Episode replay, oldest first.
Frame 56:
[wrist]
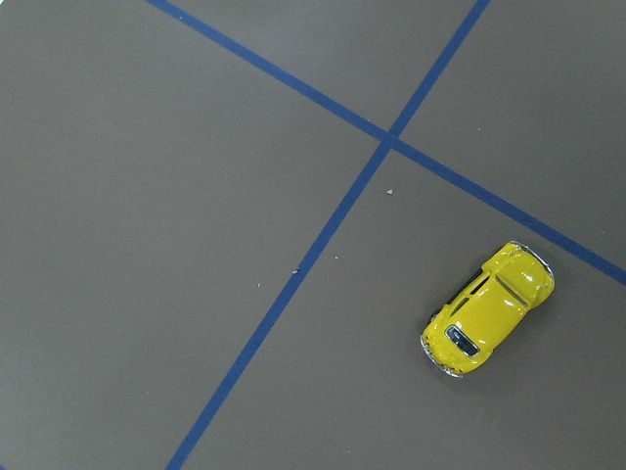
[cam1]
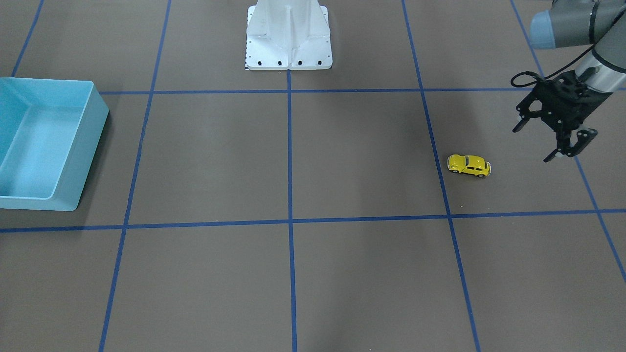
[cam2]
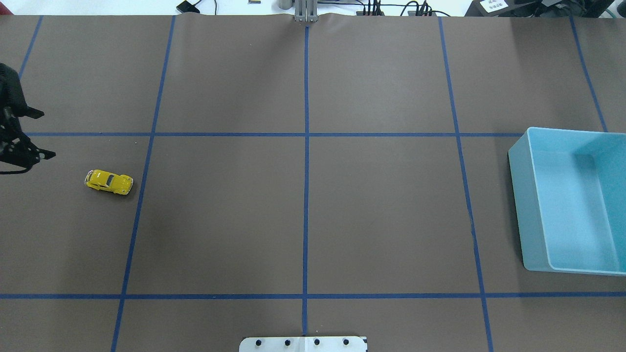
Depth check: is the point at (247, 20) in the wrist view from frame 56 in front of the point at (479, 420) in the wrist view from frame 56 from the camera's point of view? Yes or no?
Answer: No.
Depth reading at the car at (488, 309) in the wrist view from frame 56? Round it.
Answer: 12 inches.
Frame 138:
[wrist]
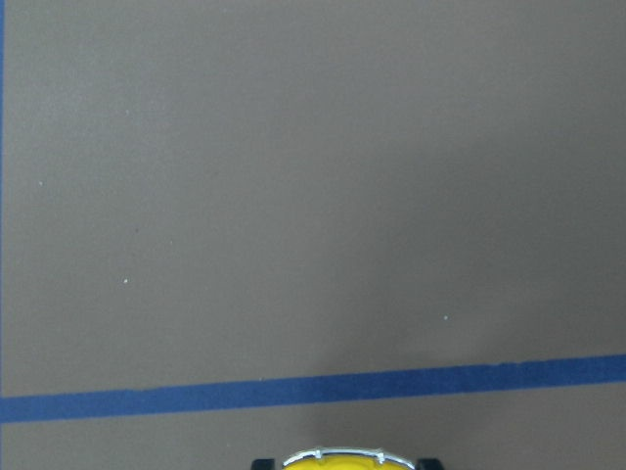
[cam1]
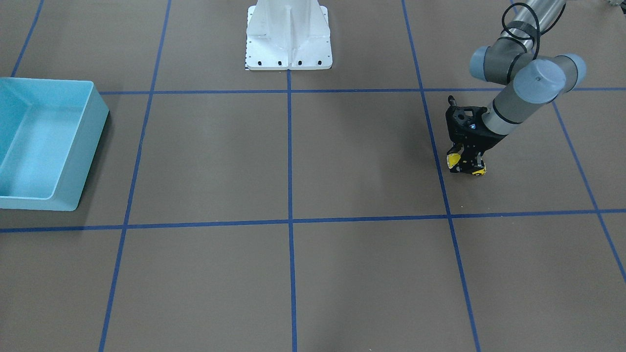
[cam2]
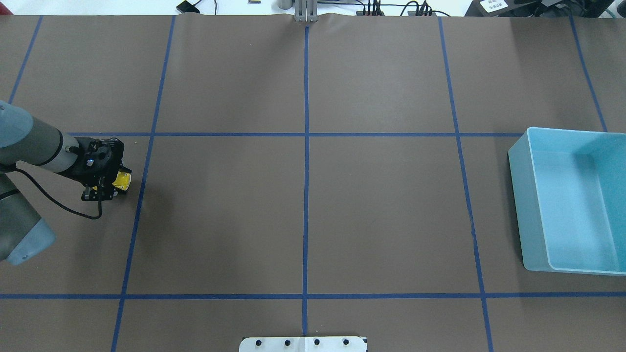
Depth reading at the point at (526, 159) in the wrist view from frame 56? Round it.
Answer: 14 inches.
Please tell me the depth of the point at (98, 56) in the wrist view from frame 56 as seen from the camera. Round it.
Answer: 16 inches.
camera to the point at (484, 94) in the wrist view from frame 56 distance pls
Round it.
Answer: 15 inches.
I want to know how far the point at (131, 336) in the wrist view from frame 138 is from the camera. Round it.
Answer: 7 inches.
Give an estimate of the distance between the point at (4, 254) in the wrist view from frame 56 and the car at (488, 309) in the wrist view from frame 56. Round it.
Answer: 16 inches.
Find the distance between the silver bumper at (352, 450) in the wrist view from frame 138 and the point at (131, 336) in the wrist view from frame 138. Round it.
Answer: 4 inches.
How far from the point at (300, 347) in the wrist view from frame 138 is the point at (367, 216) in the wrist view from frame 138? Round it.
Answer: 2 inches.
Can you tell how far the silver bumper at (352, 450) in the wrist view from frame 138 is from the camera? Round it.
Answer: 7 inches.
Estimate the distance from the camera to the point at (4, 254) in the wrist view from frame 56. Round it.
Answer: 16 inches.
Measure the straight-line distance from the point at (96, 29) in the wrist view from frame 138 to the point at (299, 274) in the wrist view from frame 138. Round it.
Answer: 5 inches.
